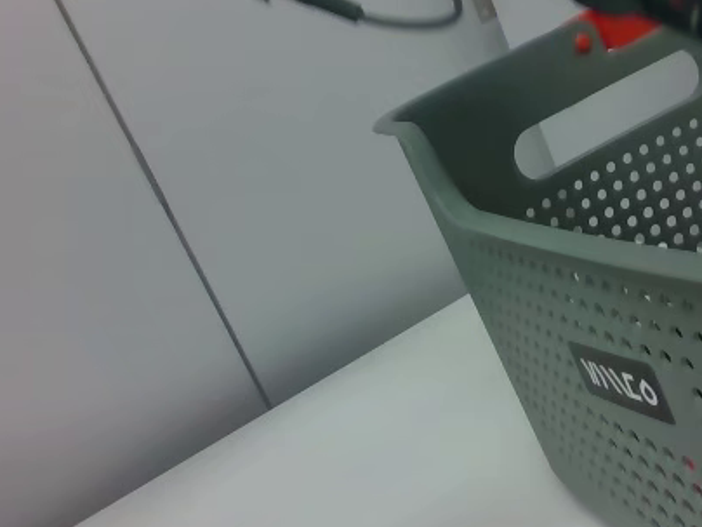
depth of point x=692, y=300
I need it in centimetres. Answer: About 27.3cm.
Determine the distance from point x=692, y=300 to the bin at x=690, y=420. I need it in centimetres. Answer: About 5.4cm.
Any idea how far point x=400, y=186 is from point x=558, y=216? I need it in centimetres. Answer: About 32.3cm.
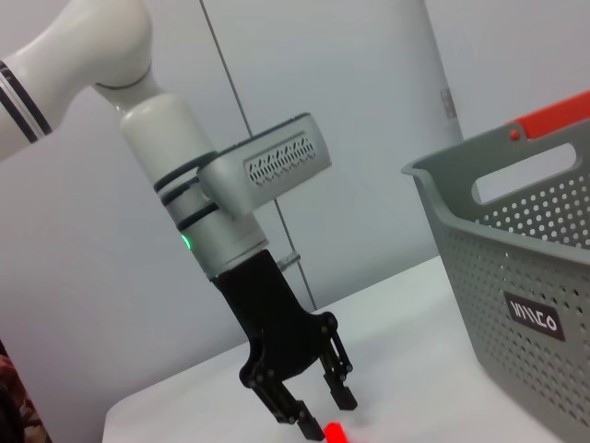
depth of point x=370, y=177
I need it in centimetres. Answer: About 83.3cm.
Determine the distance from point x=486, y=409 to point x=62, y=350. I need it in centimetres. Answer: About 57.4cm.
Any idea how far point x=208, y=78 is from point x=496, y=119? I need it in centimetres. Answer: About 38.4cm.
